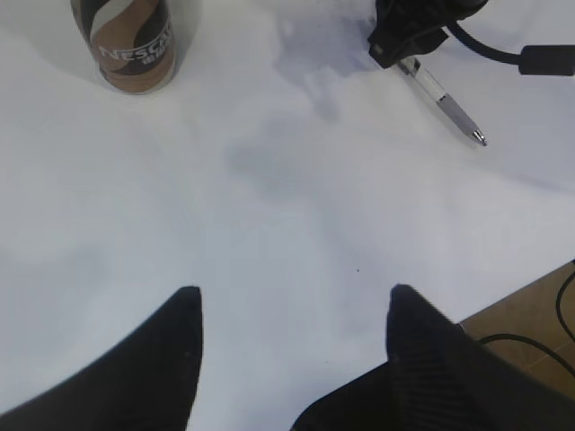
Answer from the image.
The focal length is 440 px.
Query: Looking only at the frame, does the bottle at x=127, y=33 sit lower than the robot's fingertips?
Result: no
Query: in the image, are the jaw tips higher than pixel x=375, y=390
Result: yes
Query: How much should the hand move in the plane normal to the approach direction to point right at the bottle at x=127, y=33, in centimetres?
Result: left 10 centimetres; up 7 centimetres
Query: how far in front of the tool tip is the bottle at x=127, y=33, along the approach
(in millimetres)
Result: 181 millimetres
